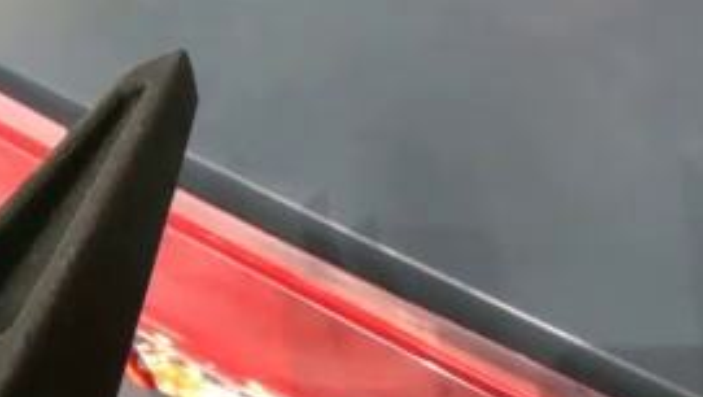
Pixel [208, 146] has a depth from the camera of 8 in.
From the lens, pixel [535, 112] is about 8 in away.
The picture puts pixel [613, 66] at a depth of 8 in.
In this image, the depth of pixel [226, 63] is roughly 8 in.
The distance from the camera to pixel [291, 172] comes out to 8 in.
